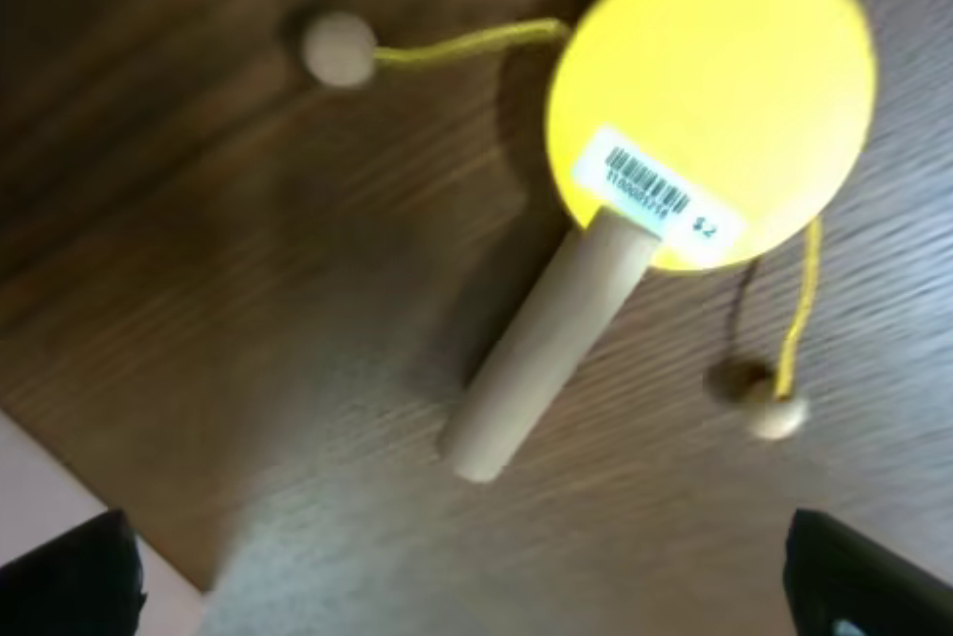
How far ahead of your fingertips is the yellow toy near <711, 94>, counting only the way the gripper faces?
Looks like 1.4 inches.
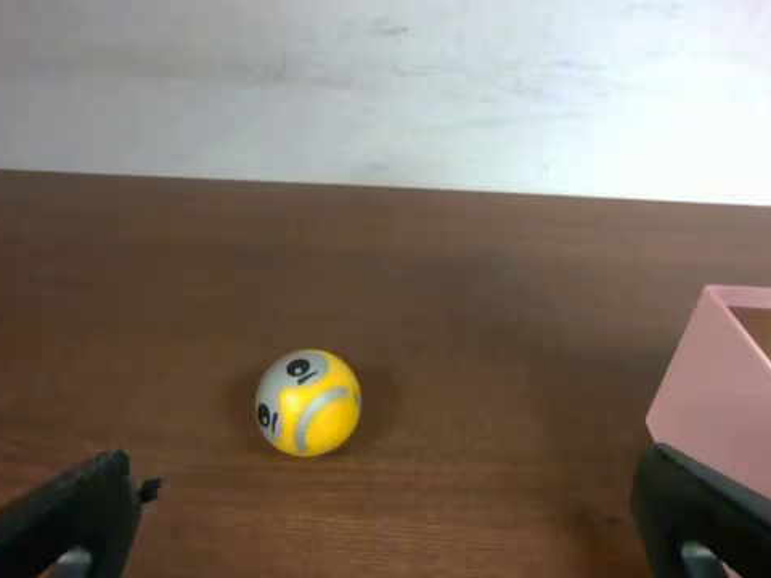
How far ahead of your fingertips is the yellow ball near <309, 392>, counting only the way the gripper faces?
Looks like 6.0 inches.
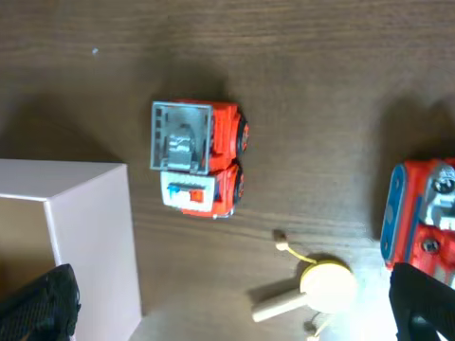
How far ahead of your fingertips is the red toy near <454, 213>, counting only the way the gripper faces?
Looks like 3.8 inches.
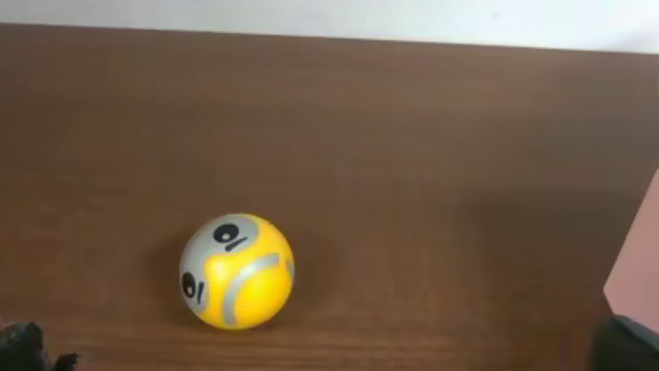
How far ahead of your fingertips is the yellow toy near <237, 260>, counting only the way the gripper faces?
Looks like 6.0 inches.
